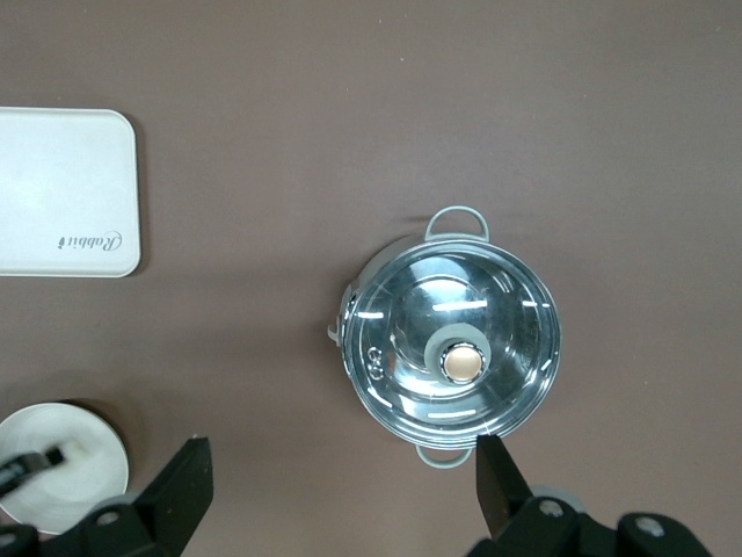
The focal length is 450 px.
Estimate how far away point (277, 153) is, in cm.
59.8
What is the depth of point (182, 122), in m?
0.591
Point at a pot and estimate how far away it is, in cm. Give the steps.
Location: (446, 333)
Opposite edges: (369, 410), (528, 268)
Size in the image = √((528 - 369)² + (410 - 268)²) = 213 px
True size ≈ 24.1 cm
Depth = focal length × true size / size in the image = 450 × 24.1 / 213 = 50.9 cm
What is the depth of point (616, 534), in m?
0.099
